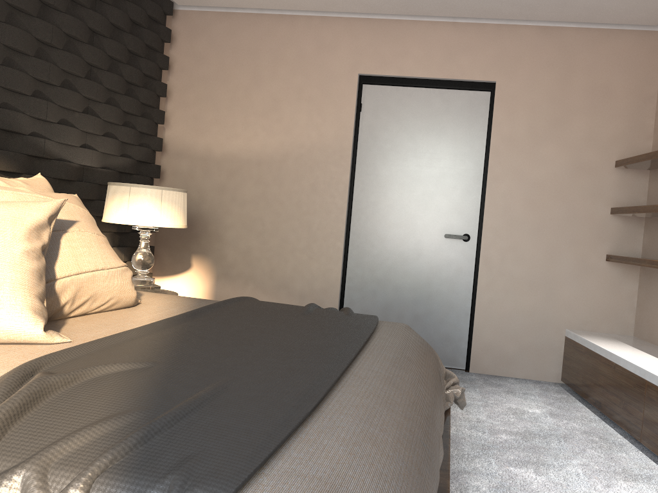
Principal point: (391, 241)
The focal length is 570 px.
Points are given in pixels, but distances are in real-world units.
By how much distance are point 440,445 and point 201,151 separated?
133 inches

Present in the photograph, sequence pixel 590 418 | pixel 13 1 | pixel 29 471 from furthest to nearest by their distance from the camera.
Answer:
1. pixel 590 418
2. pixel 13 1
3. pixel 29 471

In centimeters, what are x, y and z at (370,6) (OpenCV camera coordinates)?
(-14, -162, 391)

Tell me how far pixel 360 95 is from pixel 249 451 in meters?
3.54

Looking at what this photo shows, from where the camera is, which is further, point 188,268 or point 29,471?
point 188,268

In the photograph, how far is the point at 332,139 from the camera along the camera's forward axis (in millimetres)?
4173

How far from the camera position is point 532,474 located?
94.3 inches

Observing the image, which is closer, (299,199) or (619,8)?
(619,8)

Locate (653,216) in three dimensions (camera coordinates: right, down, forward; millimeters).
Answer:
(1737, -160, 3738)

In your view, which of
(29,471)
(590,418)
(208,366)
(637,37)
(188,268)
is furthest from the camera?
(188,268)

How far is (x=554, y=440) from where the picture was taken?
9.31 ft

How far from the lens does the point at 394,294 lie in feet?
13.7

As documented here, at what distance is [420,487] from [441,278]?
303 cm

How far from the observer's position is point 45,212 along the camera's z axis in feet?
5.19

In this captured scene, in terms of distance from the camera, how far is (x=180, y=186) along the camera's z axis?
14.2ft

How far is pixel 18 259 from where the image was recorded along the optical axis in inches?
56.5

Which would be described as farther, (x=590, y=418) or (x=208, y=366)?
(x=590, y=418)

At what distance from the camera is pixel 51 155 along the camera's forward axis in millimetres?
3048

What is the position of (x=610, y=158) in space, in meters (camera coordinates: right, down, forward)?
(1.53, -0.57, 3.93)

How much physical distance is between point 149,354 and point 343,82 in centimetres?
315

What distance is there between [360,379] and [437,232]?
8.92 ft

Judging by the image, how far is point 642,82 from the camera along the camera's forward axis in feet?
12.8

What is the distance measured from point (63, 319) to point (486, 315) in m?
2.87
